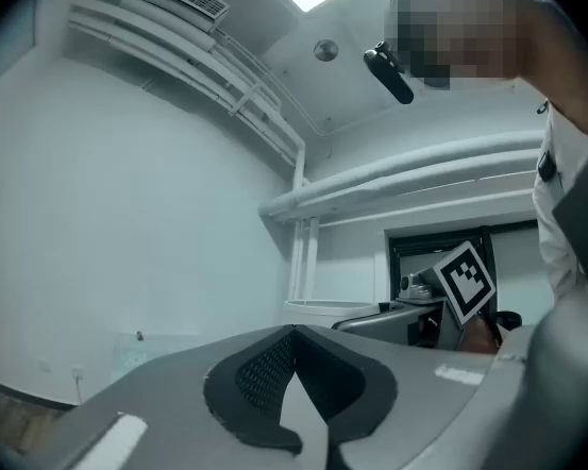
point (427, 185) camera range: 0.85 m.
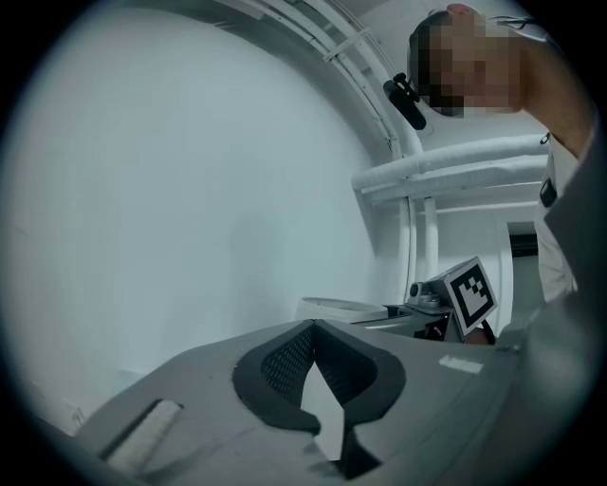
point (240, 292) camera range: 0.48 m.
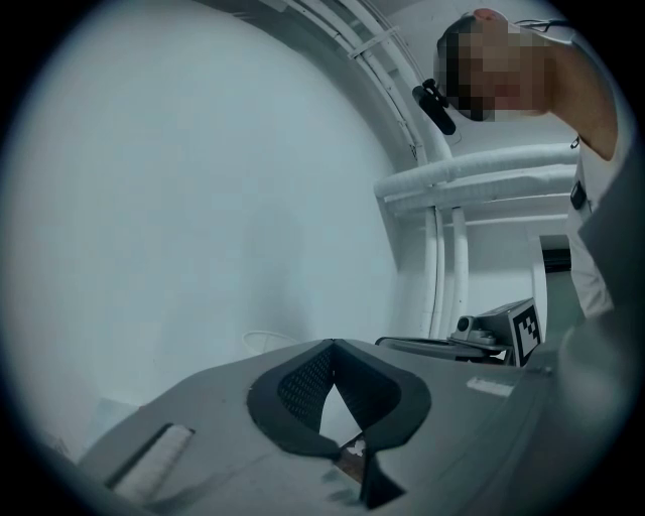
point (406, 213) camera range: 1.11 m.
